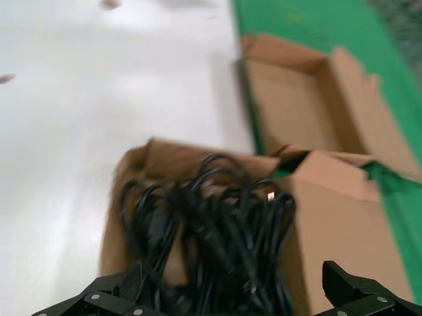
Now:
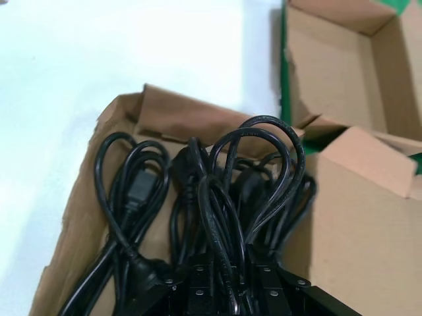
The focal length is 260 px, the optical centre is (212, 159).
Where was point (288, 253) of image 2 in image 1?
[283, 262]
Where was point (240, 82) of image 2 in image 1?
[218, 124]
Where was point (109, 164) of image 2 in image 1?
[127, 209]
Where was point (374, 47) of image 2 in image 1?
[316, 82]
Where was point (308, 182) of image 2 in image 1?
[290, 200]
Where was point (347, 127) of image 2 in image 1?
[310, 151]
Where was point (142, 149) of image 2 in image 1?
[150, 192]
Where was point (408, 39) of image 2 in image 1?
[340, 76]
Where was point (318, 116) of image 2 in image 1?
[286, 145]
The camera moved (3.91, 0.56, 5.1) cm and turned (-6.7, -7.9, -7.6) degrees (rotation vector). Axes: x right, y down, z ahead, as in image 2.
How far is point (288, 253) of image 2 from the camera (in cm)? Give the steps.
Match in image 1: (283, 262)
Lens distortion: small
Corrected for the turn = (283, 262) rotated by (6.7, 7.9, 7.6) degrees = (307, 243)
Parallax in x = 307 - 288 = 19 px
Pixels from centre = 307 - 212 = 95 px
Depth = (focal length · move right - pixels from centre · move ahead) / parallax = (260 · 3.91 - 95 · 5.1) / 19 = (1016.6 - 484.5) / 19 = 532.1 / 19 = 28.0 cm
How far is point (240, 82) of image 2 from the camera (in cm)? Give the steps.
Match in image 1: (218, 124)
Lens distortion: small
Corrected for the turn = (218, 124) rotated by (6.7, 7.9, 7.6) degrees = (262, 95)
Parallax in x = 262 - 240 = 22 px
Pixels from centre = 262 - 212 = 50 px
Depth = (focal length · move right - pixels from centre · move ahead) / parallax = (260 · 3.91 - 50 · 5.1) / 22 = (1016.6 - 255) / 22 = 761.6 / 22 = 34.6 cm
